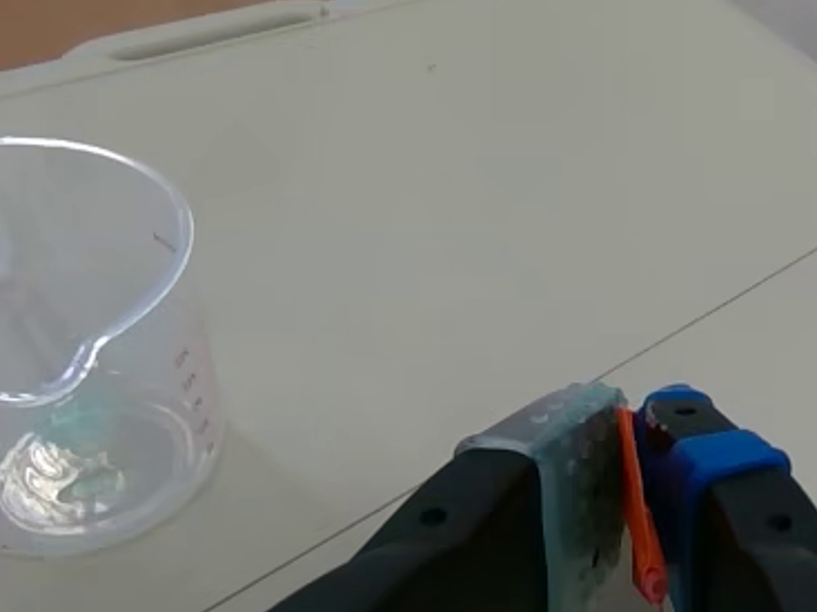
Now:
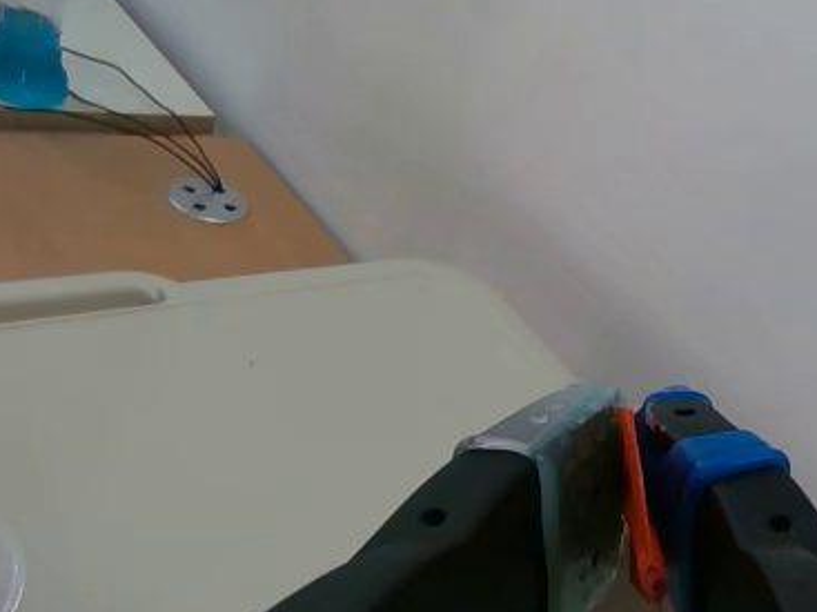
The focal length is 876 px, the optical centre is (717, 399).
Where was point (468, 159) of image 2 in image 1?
out of view
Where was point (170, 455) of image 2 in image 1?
[364, 166]
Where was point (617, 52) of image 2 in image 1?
out of view
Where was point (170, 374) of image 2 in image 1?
[348, 88]
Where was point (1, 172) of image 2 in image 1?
out of view
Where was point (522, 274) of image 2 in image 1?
out of view
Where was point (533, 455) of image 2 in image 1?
on the gripper
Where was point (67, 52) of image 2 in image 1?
out of view
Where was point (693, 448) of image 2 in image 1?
on the gripper
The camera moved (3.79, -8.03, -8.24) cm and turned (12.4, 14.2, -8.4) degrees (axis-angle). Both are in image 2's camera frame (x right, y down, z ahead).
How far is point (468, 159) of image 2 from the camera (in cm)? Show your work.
Same point in image 1: out of view, so can't triangulate
Depth ≈ 83.0 cm
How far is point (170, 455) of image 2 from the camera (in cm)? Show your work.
Same point in image 1: (364, 166)
Lens distortion: too large to triangulate
Depth ≈ 43.5 cm
